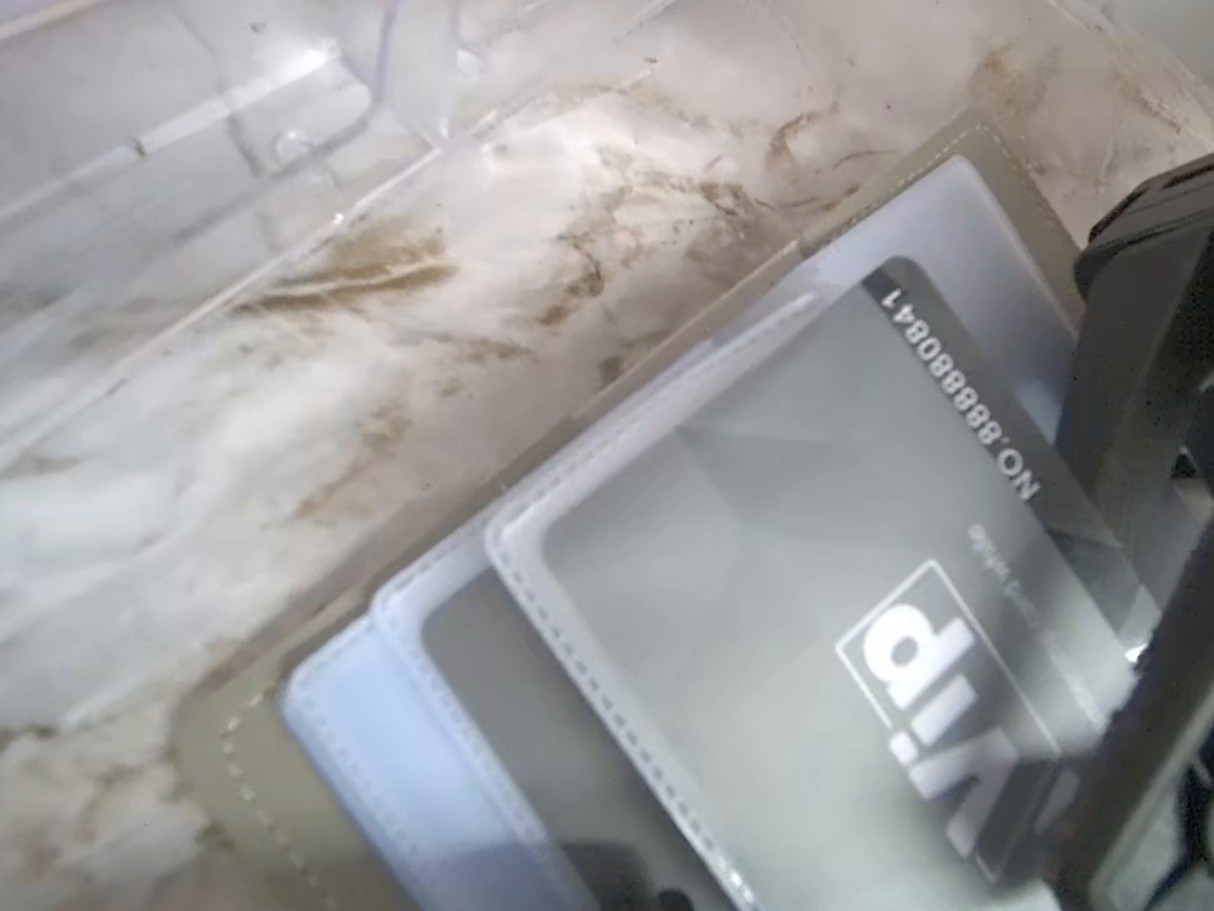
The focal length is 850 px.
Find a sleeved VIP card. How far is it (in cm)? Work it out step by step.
Pixel: (823, 578)
Opposite edges: (722, 881), (1136, 584)
Apparent size = √((1136 − 722)² + (881 − 584)²) = 510 px
True size ≈ 6.0 cm
Distance from the camera = focal length × true size ÷ apparent size = 850 × 6.0 ÷ 510 = 10.0 cm
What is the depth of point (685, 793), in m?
0.087
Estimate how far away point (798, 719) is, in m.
0.091
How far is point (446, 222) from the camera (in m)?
0.131
